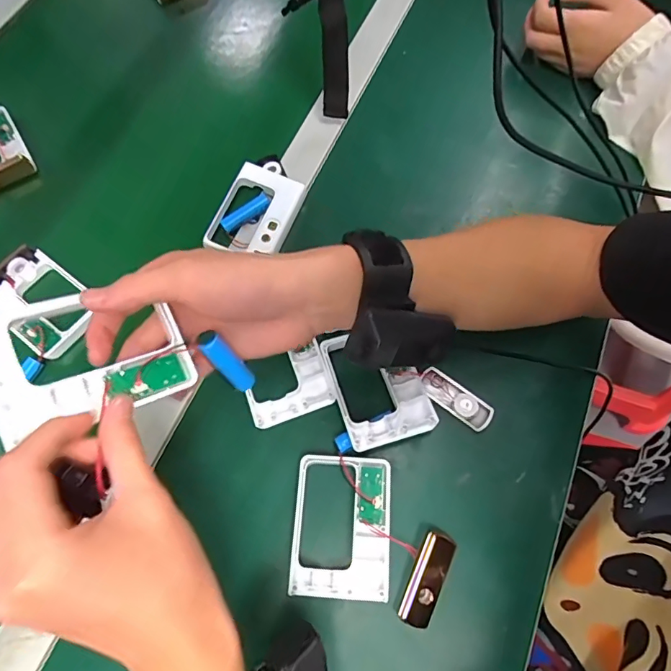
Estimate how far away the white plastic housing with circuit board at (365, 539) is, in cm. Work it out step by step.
Opposite edges: (337, 456), (337, 599)
Actual span ~ 10.4 cm
Span in pixels = 599 - 456 = 143 px
Focal length ~ 480 px
Depth = focal length * actual span / span in pixels = 480 * 10.4 / 143 = 34.9 cm
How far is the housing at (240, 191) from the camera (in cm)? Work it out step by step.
Opposite edges: (278, 171), (238, 250)
Actual span ~ 8.3 cm
Span in pixels = sqrt((278 - 238)**2 + (250 - 171)**2) = 89 px
Depth = focal length * actual span / span in pixels = 480 * 8.3 / 89 = 44.8 cm
